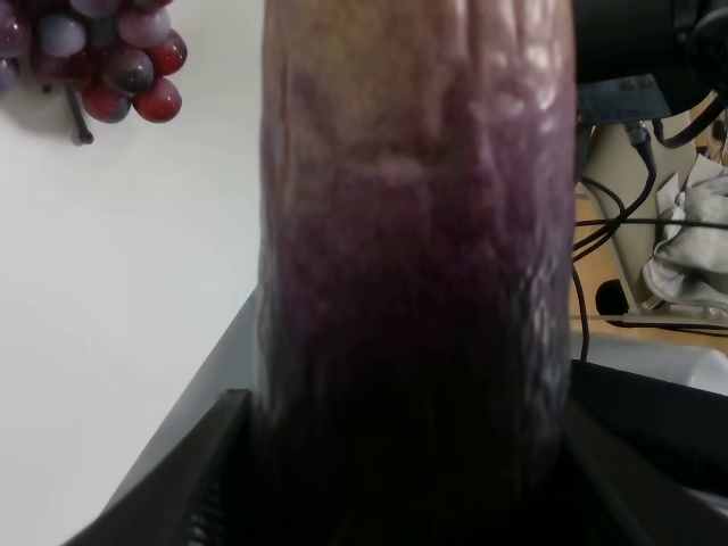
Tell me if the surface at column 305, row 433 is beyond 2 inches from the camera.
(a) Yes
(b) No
a
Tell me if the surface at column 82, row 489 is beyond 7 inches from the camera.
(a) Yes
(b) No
a
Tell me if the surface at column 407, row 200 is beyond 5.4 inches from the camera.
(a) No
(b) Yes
a
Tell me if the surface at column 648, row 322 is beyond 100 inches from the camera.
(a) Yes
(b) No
b
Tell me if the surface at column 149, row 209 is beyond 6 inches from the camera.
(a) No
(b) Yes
b
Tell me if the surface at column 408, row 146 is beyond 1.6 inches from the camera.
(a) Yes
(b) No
a
